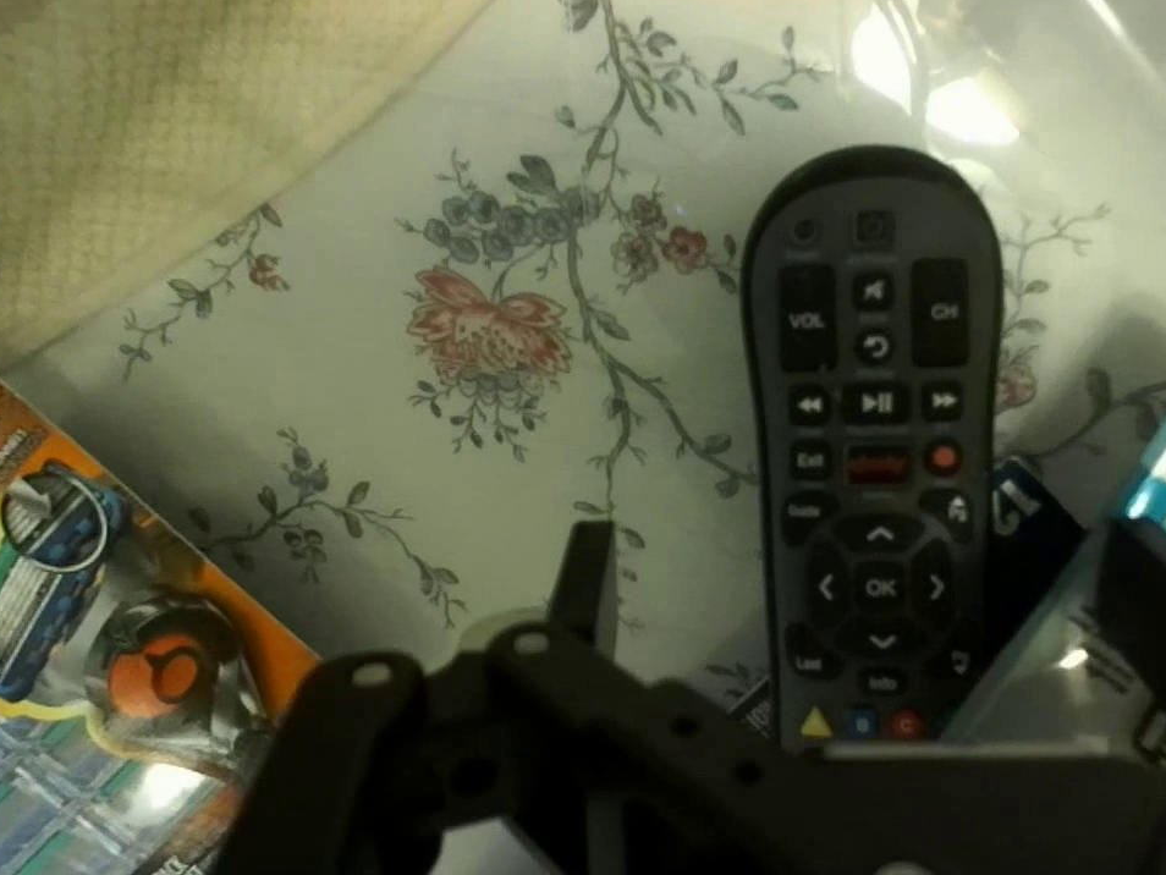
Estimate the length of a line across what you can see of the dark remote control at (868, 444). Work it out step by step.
Physical span ≈ 4.7 cm
Edges: (759, 453), (990, 435)
Span in the image = √((990 − 759)² + (453 − 435)²) = 232 px
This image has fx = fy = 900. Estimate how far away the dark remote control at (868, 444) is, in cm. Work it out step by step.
Depth = focal length × physical span / span in the image = 900 × 4.7 / 232 = 18.2 cm
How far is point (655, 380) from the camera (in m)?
0.211
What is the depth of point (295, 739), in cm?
9.6
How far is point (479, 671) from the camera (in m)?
0.114
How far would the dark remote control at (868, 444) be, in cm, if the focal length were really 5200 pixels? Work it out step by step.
Depth = focal length × physical span / span in the image = 5200 × 4.7 / 232 = 105.3 cm
